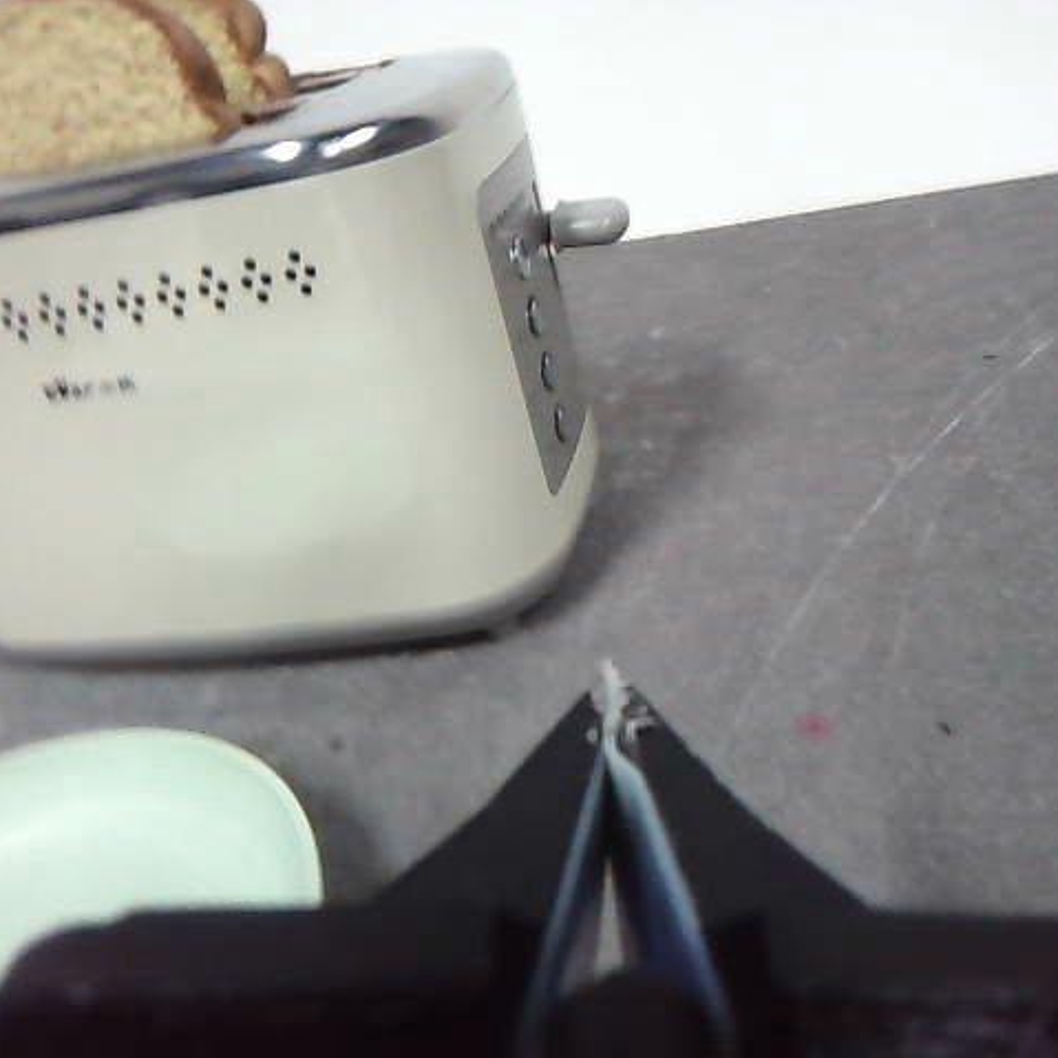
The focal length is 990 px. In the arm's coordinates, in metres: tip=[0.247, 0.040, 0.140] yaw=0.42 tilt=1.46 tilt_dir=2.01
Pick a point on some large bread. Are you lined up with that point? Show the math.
Large bread: at (60, 87)
Going straight down, the gripper lands: below the image
Error right in the image ≈ -0.163 m
Error up in the image ≈ 0.239 m
Image right, in the arm's axes = (cos(yaw), sin(yaw)) = (cos(0.42), sin(0.42)) = (0.913, 0.408)
Image up, in the arm's axes = (-sin(yaw), cos(yaw)) = (-0.408, 0.913)
Move = error right × image right + error up × image up = -0.163 × (0.913, 0.408) + 0.239 × (-0.408, 0.913) = (-0.246, 0.152) m
Target = tip + move = (0.247, 0.040) + (-0.246, 0.152) = (0.001, 0.192) m
Distance to move = √((-0.246)² + 0.152²) = 0.289 m
Lined up (within 0.02 m)? 0.289 ≥ 0.02, so no
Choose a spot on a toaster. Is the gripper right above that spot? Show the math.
Toaster: at (219, 374)
Going straight down, the gripper lands: below the image
Error right in the image ≈ -0.119 m
Error up in the image ≈ 0.180 m
Image right, in the arm's axes = (cos(yaw), sin(yaw)) = (cos(0.42), sin(0.42)) = (0.913, 0.408)
Image up, in the arm's axes = (-sin(yaw), cos(yaw)) = (-0.408, 0.913)
Move = error right × image right + error up × image up = -0.119 × (0.913, 0.408) + 0.180 × (-0.408, 0.913) = (-0.182, 0.116) m
Target = tip + move = (0.247, 0.040) + (-0.182, 0.116) = (0.065, 0.156) m
Distance to move = √((-0.182)² + 0.116²) = 0.216 m
Lined up (within 0.02 m)? 0.216 ≥ 0.02, so no
